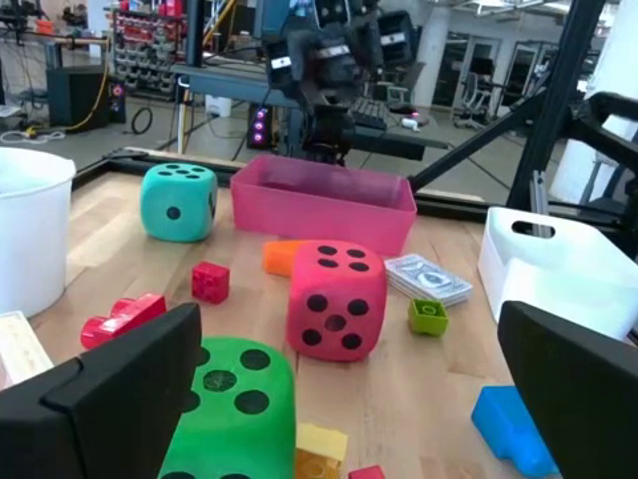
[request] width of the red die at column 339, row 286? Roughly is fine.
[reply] 8 centimeters
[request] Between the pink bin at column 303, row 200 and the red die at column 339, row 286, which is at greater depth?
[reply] The pink bin
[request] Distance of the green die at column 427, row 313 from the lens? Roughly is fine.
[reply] 42 centimeters
